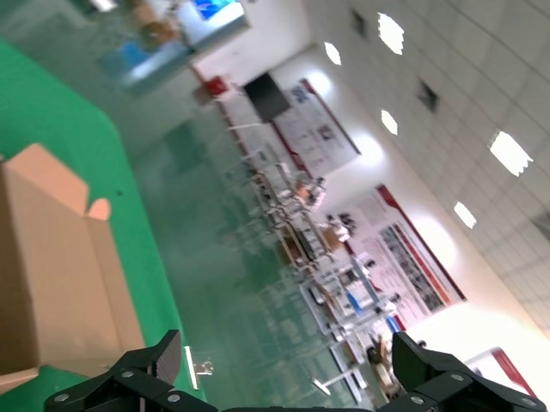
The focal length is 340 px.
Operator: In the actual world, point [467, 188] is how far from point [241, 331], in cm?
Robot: 426.8 centimetres
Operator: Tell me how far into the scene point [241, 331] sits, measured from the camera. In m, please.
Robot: 2.726 metres
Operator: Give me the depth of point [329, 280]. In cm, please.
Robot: 570.9 centimetres
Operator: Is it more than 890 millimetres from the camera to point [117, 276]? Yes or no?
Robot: no
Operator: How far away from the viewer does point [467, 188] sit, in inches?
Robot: 204.2 inches
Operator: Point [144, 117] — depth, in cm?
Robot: 334.3 centimetres
